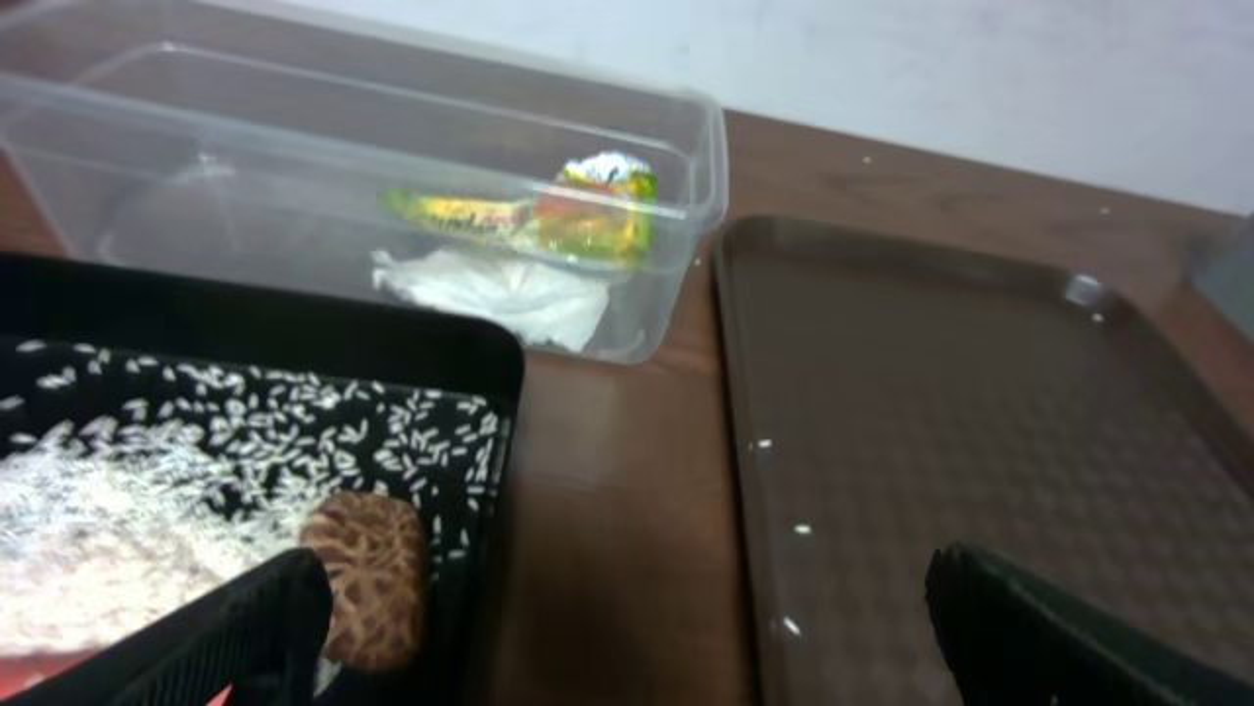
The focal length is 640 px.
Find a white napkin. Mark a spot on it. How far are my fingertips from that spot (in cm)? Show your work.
Where the fingertips would meet: at (625, 579), depth ≈ 9.5 cm
White napkin: at (506, 291), depth ≈ 29.2 cm
Forward = object depth − fingertip depth = 29.2 − 9.5 = 19.7 cm
Right of the fingertips ≈ -5.6 cm
Down from the fingertips ≈ -6.2 cm
Total distance = √(forward² + right² + down²) = √(19.7² + (-5.6)² + (-6.2)²) = 21.4 cm
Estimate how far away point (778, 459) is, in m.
0.30
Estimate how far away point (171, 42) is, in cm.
33.8
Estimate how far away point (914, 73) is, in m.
0.55
